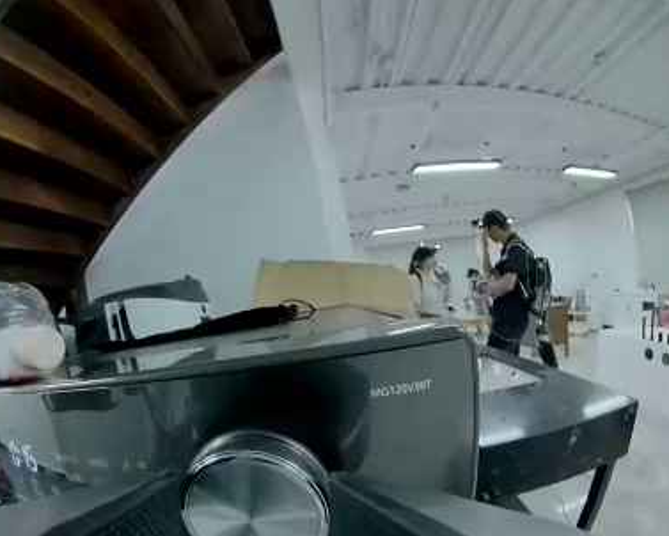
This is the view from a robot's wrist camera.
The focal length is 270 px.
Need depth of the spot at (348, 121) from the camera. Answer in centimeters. ~269.8 cm
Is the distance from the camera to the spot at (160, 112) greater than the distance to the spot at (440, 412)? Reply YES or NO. YES
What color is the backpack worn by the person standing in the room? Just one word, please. Black
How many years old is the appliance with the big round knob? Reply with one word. Unknown
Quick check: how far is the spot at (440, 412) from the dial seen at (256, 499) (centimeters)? ~9.2 cm
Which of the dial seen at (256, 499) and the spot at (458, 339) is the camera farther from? the spot at (458, 339)
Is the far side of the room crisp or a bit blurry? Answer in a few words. A bit blurry
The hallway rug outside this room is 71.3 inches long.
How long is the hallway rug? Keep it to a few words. 71.3 inches
